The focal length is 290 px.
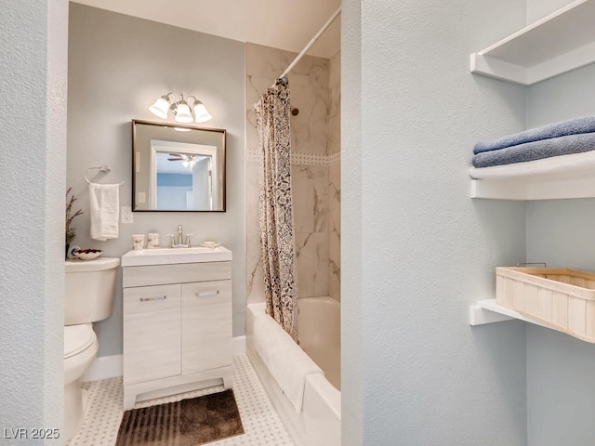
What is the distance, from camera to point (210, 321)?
77.8 inches

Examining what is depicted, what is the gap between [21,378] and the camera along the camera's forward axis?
57cm

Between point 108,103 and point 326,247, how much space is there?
209 centimetres

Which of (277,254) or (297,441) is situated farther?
(277,254)

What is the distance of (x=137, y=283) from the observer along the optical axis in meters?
1.82

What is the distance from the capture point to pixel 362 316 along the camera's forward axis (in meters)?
0.85

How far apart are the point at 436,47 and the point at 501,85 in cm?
31

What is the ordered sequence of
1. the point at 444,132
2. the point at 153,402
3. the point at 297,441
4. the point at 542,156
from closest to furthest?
the point at 542,156
the point at 444,132
the point at 297,441
the point at 153,402

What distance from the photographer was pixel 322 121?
2732 millimetres

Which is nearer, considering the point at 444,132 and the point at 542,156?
the point at 542,156

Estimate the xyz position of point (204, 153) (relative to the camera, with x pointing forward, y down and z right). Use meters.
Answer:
(2.36, -0.56, -0.74)

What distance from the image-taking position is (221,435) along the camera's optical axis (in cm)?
158

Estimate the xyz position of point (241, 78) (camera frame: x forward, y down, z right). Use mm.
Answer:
(2469, -1220, -475)

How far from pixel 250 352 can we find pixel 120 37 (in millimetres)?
2595

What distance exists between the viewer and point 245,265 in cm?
249

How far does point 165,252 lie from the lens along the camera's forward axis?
1.97 meters

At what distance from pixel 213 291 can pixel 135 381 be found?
69 centimetres

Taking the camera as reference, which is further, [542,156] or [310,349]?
[310,349]

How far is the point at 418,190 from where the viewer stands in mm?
907

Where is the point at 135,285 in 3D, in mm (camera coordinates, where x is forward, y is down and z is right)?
(1817, 390, -1008)

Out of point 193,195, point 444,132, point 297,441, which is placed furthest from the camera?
point 193,195

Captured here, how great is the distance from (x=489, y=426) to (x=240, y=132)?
2.36m

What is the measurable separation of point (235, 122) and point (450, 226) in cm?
200
